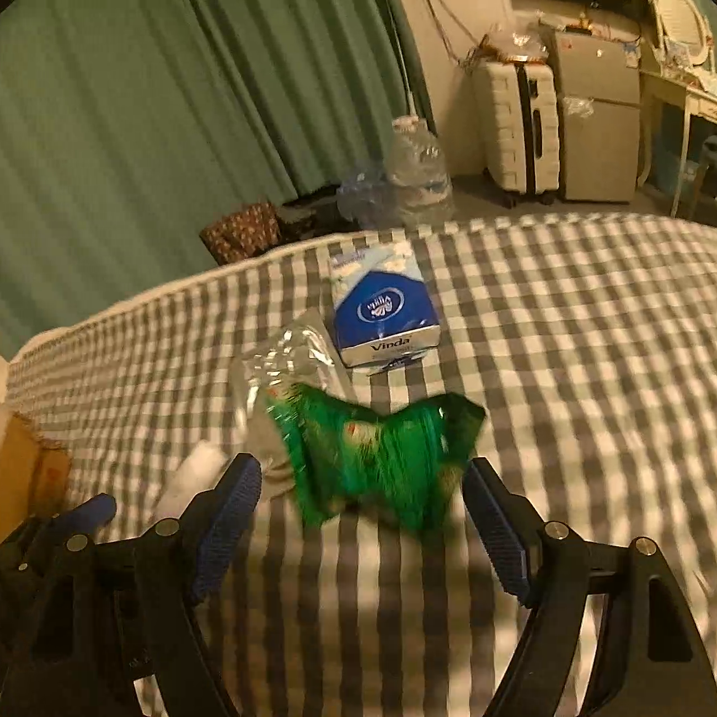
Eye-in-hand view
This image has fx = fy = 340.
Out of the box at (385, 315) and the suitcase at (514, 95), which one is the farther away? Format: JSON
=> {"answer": "suitcase"}
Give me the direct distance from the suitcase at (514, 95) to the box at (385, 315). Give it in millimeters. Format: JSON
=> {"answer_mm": 1293}
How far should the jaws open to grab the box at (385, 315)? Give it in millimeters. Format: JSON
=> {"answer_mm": 50}
